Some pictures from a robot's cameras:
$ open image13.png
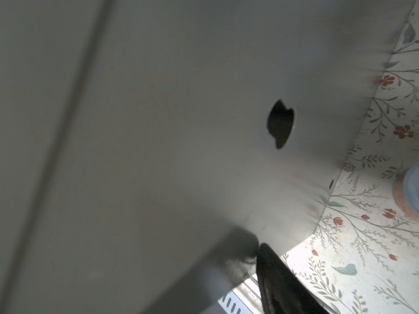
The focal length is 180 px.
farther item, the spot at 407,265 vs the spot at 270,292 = The spot at 407,265.
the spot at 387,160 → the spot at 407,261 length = 117 millimeters.
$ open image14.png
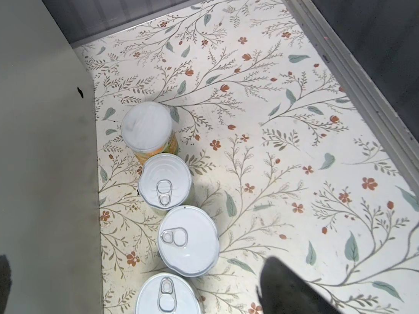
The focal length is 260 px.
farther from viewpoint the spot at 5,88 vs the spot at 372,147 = The spot at 372,147.
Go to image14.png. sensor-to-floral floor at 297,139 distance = 440 millimeters.
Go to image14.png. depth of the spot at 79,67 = 429 millimeters.
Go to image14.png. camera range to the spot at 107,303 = 357 millimeters.
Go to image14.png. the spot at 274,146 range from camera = 437 millimeters.
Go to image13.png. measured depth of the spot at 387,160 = 256 millimeters.
